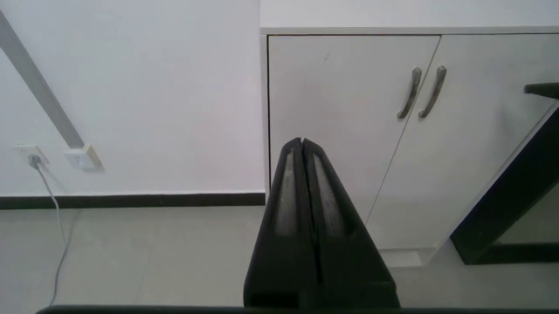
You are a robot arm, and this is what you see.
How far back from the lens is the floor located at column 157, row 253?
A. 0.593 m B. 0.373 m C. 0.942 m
C.
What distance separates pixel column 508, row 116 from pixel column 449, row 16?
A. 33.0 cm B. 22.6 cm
B.
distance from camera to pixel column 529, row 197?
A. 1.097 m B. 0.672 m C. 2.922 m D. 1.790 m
B.
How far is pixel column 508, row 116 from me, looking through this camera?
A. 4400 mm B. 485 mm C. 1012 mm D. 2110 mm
B.
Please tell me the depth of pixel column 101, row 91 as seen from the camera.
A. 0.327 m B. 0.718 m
B.
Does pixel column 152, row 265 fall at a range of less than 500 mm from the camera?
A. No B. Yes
A.
